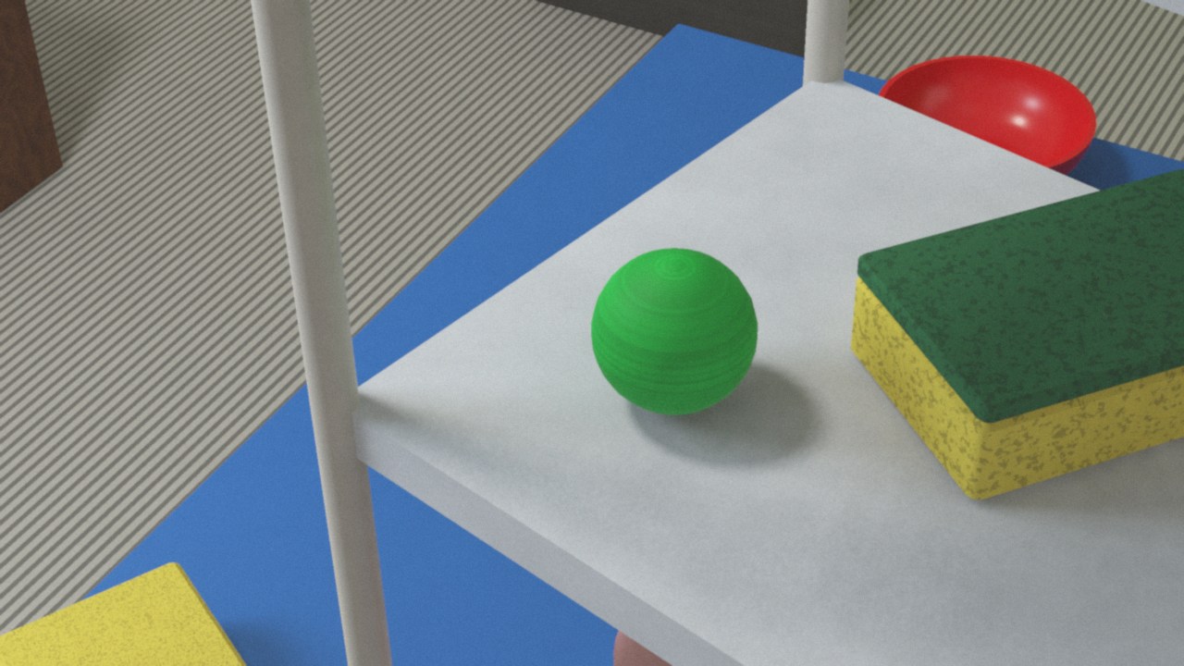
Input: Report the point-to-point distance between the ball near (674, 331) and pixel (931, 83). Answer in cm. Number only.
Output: 56.5
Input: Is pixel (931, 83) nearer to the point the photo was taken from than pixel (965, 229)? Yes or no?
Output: No
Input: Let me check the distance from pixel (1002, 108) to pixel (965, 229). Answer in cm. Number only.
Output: 51.5
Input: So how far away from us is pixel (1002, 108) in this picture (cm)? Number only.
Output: 100.9
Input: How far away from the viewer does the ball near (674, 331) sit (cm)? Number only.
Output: 48.0
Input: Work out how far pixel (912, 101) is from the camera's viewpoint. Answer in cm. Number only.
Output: 100.4
